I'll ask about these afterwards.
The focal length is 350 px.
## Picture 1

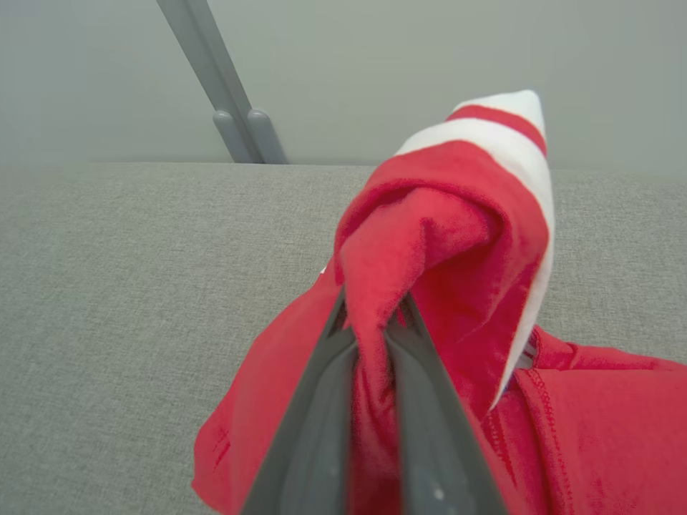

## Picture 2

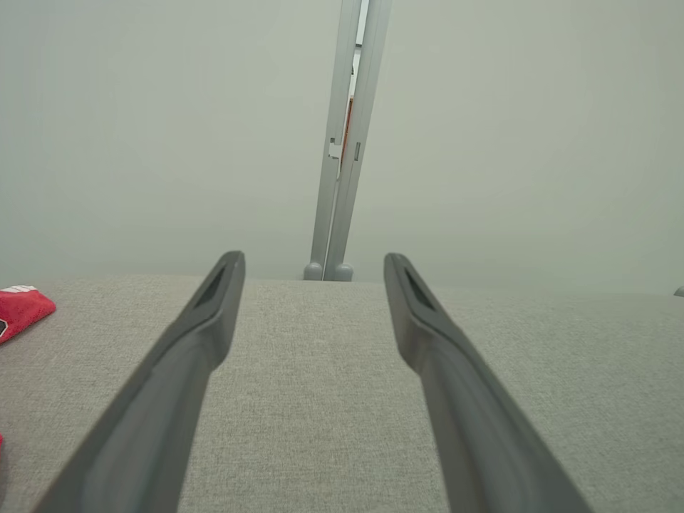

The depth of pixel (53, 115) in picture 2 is 52.9 centimetres.
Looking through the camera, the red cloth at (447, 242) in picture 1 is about 9.2 centimetres away.
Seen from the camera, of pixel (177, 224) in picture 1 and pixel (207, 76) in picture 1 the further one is pixel (207, 76) in picture 1.
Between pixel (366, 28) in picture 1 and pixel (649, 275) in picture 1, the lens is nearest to pixel (649, 275) in picture 1.
